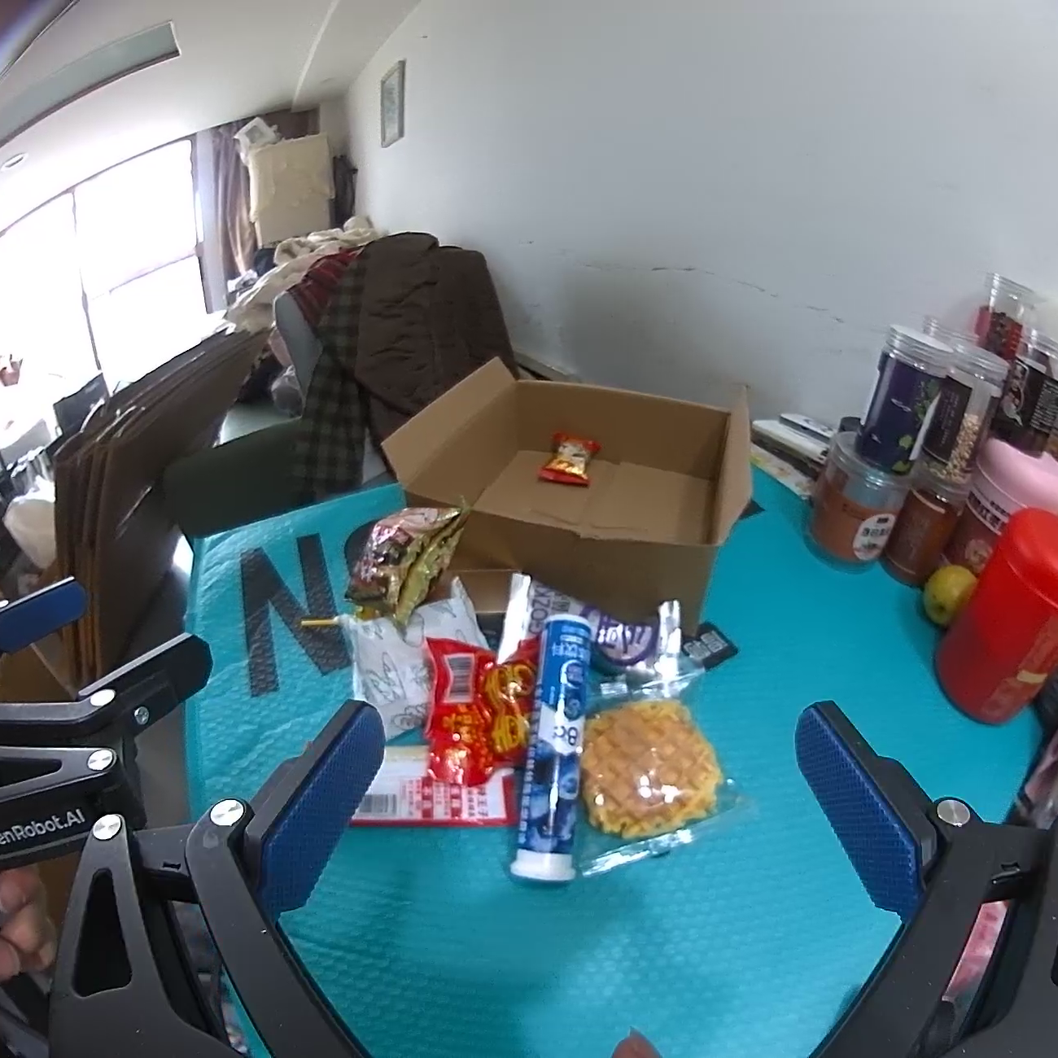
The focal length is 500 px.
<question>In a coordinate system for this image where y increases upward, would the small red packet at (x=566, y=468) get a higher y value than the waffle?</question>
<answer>yes</answer>
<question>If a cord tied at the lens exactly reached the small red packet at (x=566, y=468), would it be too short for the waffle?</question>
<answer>no</answer>
